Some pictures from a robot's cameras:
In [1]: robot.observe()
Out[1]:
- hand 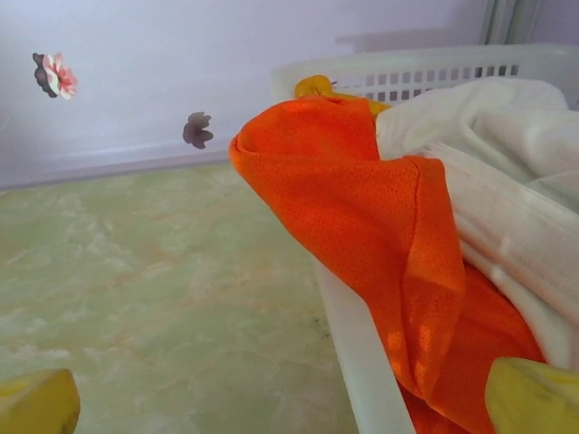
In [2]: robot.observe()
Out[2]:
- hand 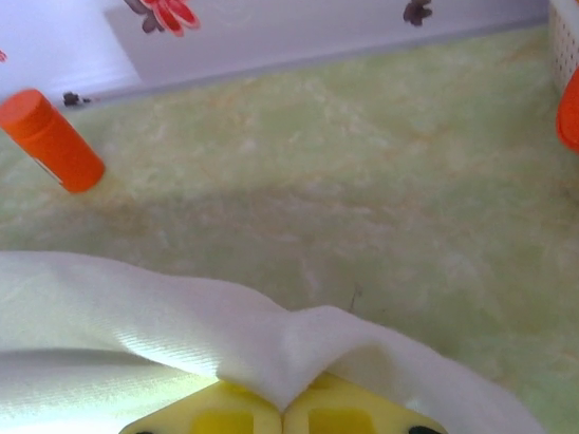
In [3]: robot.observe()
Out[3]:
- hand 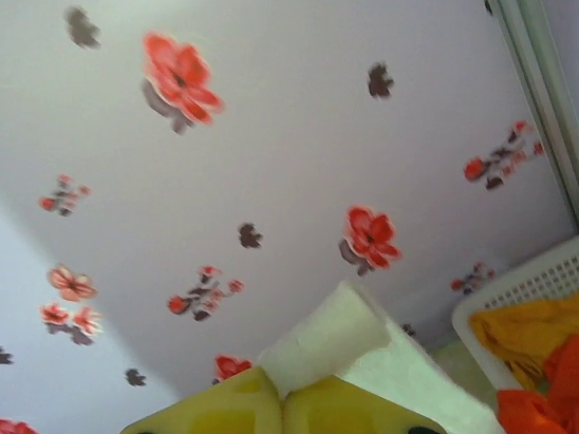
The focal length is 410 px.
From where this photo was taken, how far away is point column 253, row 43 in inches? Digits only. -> 19.1
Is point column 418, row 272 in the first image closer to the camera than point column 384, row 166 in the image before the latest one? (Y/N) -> Y
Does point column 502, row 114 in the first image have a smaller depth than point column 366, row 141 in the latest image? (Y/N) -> Y
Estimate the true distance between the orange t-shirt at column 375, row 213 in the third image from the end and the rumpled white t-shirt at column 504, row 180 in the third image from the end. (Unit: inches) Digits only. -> 3.8
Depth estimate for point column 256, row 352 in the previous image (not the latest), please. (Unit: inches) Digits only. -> 3.2
